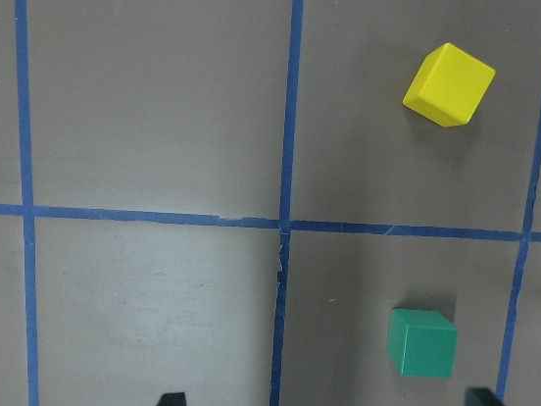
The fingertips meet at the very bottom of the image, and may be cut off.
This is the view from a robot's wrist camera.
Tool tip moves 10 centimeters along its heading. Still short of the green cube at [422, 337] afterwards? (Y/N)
Y

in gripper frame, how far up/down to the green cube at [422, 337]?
Down by 6.3 centimeters.

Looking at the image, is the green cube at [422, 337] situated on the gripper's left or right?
Right.

